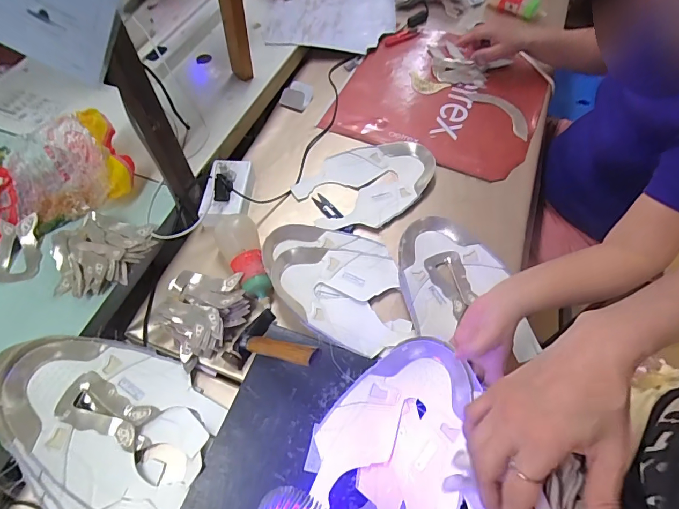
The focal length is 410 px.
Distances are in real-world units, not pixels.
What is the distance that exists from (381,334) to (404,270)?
10.4 cm

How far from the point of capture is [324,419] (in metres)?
0.51

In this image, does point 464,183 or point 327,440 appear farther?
point 464,183

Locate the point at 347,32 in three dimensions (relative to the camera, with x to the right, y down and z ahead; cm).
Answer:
(1.8, -51.7, 94.8)

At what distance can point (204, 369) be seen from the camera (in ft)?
1.88

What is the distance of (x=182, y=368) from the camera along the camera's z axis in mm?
551

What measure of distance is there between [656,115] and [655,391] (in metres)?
0.40

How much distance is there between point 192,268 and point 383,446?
421 millimetres

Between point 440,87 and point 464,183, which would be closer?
point 464,183

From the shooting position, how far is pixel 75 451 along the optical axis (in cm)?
48.4

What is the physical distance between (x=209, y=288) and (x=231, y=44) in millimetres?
493

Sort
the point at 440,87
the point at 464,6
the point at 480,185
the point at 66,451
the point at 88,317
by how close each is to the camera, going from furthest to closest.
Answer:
the point at 464,6, the point at 440,87, the point at 480,185, the point at 88,317, the point at 66,451

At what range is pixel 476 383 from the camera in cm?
48.9

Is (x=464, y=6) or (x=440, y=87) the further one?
(x=464, y=6)

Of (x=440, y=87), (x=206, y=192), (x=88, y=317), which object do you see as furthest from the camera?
(x=440, y=87)

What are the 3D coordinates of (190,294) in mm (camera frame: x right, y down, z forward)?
(-221, 60, 602)

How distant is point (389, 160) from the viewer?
0.76 m

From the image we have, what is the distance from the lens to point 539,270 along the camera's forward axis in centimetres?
52.5

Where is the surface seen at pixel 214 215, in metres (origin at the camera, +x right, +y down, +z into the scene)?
(-0.205, -0.064, 0.669)

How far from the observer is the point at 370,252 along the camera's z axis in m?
0.66

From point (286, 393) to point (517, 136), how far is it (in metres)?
0.64

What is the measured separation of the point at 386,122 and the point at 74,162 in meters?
0.56

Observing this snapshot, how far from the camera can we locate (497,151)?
2.551 feet
